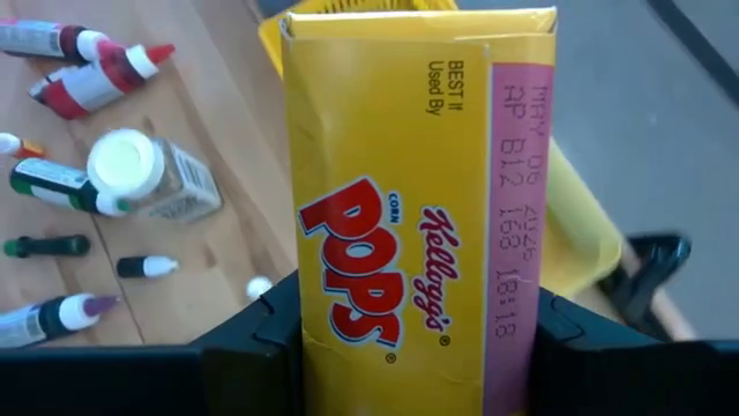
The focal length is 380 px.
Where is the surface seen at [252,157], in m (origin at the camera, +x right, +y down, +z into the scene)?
(-0.106, -0.044, 0.347)

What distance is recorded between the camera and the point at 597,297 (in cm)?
30.7

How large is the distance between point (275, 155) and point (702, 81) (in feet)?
5.053

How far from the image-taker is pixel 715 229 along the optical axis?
1141mm

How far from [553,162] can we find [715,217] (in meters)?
1.279

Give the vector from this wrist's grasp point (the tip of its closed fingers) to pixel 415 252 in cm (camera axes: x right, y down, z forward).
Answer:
(-0.4, -1.2, -5.5)

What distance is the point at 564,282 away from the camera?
0.901 feet

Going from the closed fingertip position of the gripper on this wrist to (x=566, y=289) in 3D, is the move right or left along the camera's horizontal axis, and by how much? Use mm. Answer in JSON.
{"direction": "right", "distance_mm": 129}

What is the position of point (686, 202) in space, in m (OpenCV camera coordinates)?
(1.001, -0.006, 1.161)

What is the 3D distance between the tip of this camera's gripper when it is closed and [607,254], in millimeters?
221

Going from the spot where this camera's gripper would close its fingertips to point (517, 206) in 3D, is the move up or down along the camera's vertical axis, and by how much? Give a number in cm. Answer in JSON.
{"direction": "up", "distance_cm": 1.8}

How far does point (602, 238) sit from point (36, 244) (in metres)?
0.462

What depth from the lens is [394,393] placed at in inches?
2.26

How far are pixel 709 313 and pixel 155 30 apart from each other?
4.940ft

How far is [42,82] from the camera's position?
0.349 meters

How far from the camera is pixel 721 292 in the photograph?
3.624 ft

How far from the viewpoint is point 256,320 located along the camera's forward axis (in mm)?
65

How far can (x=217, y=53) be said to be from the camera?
14.53 inches

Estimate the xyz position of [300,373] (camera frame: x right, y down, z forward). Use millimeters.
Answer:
(-12, 30, 66)

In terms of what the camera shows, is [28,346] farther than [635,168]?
No

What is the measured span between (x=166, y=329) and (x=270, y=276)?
100 millimetres

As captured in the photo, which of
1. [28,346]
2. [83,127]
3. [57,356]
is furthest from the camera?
[83,127]

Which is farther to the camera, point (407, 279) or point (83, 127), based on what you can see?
point (83, 127)

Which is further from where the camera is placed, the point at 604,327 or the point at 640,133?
the point at 640,133

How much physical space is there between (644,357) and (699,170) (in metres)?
1.533

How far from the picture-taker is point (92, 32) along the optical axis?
0.349 m

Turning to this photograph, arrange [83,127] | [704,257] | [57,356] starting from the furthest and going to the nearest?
[704,257] > [83,127] > [57,356]
